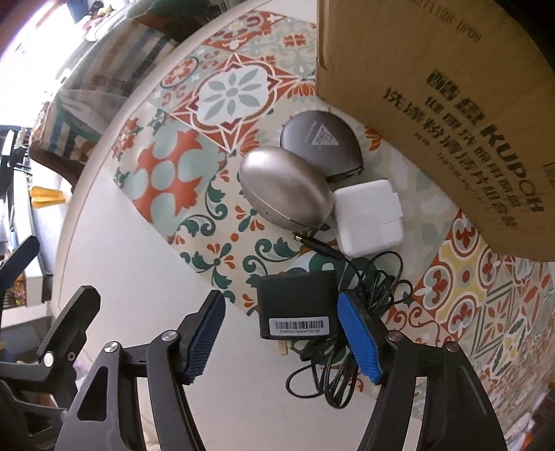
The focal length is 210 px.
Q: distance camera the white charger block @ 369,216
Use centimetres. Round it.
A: Approximately 12 centimetres.
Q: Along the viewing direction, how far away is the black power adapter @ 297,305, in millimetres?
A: It's about 123 millimetres away.
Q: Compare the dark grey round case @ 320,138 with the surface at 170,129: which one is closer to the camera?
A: The dark grey round case @ 320,138 is closer.
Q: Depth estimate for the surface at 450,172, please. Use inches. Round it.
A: Depth: 4 inches.
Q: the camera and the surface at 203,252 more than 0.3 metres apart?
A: no
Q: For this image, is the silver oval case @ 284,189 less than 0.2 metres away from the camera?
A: yes
